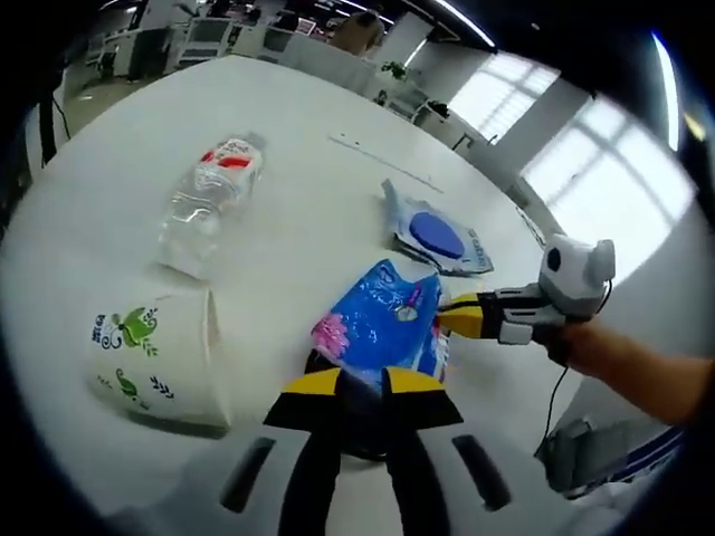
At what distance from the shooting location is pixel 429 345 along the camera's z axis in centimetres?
16.7

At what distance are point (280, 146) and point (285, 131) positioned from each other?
0.197ft

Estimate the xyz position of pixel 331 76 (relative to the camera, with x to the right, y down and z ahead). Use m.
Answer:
(-0.145, -0.838, 0.787)

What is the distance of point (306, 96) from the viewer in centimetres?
48.4

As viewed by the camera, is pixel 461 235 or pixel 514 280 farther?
pixel 514 280

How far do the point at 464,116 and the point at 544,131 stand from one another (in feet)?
5.447

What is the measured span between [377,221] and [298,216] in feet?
0.353

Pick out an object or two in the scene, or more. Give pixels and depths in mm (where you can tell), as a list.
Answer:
- clear water bottle (207, 201)
- thin strip (383, 162): 435 mm
- white table (302, 223): 231 mm
- paper cup (156, 357)
- blue tissue pack (385, 324): 152 mm

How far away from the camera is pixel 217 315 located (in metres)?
0.139

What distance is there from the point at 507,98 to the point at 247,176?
3.989 meters

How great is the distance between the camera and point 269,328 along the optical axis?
15.6 centimetres

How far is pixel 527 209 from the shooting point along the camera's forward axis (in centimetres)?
210.3

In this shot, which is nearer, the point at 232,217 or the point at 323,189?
the point at 232,217

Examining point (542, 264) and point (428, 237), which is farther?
point (428, 237)

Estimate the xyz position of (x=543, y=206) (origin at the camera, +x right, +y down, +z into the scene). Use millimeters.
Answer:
(1927, -639, 1926)

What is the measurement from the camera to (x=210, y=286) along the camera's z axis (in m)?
0.147

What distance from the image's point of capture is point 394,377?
97mm

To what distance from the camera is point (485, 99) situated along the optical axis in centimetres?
274.4
